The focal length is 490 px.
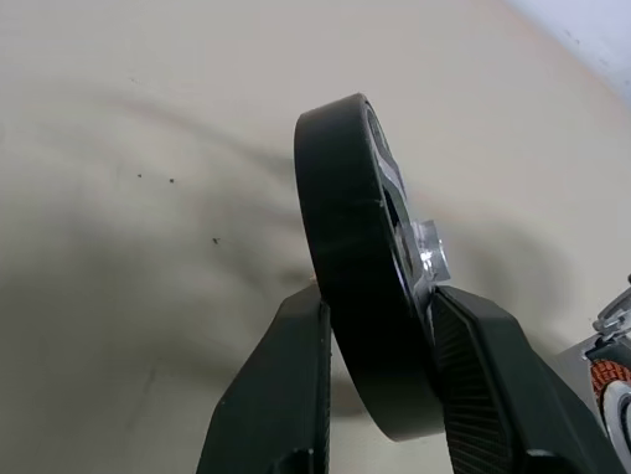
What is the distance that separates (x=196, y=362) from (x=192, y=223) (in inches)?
1.68

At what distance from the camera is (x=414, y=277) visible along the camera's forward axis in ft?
0.289

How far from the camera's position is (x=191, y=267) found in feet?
0.431

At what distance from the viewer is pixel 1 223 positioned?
11.2 cm

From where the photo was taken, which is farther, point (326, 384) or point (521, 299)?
point (521, 299)

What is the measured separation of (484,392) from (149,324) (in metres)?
0.080

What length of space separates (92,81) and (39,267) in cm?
6.7

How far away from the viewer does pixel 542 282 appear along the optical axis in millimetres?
235

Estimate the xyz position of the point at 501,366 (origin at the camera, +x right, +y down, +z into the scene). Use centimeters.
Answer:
(2.6, 1.8, 6.5)

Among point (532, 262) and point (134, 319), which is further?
point (532, 262)

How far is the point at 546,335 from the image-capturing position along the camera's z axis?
20.9 cm

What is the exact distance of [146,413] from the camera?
102mm

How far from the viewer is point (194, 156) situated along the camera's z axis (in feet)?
0.510

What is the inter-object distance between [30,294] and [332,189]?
0.070 m

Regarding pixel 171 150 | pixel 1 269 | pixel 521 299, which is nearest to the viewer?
pixel 1 269

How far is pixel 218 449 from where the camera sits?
0.059 metres

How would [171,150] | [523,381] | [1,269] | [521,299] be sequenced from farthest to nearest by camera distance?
[521,299], [171,150], [1,269], [523,381]

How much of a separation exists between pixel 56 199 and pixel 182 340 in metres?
0.047

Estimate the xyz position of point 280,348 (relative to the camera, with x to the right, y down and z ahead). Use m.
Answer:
(-0.005, 0.016, 0.070)

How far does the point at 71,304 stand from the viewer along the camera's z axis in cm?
10.9

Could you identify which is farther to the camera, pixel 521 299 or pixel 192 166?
pixel 521 299

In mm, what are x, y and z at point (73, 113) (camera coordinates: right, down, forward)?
(-68, -34, 140)
